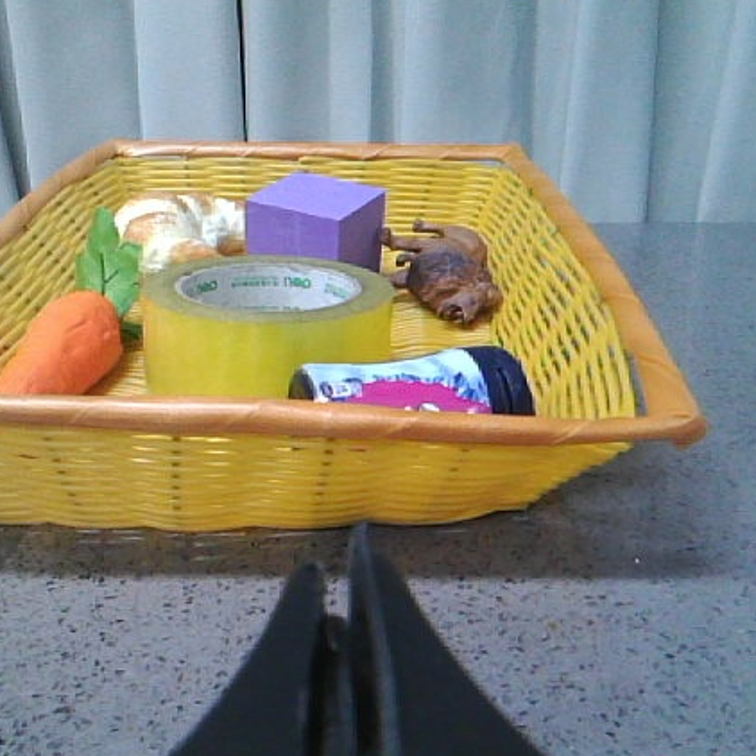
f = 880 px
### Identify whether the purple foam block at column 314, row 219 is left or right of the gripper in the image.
Left.

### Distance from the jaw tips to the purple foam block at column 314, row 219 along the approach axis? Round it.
14in.

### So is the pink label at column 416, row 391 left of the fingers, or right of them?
Right.

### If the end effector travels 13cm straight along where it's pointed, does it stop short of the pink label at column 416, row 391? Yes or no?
Yes.

